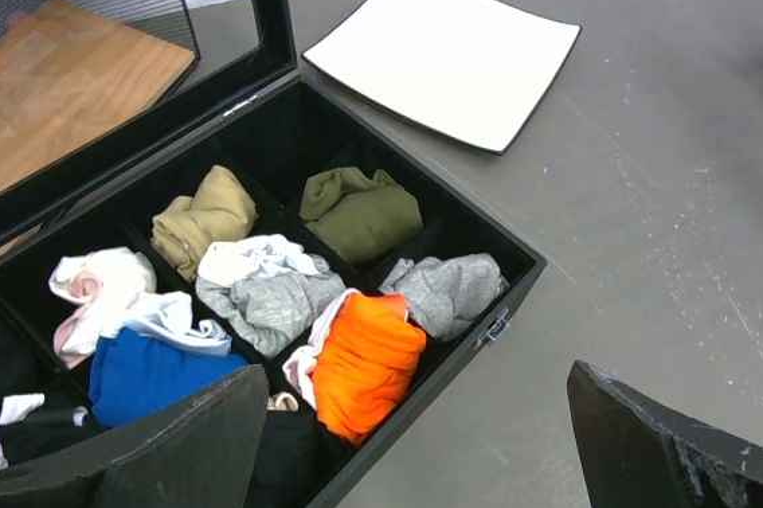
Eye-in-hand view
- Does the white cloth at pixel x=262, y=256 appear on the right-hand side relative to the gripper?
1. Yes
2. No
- 2
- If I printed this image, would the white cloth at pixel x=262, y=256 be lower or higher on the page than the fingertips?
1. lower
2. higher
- 2
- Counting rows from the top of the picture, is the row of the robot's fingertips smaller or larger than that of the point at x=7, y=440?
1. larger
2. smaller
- 2
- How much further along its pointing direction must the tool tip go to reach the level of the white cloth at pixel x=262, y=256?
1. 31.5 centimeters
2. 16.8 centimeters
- 2
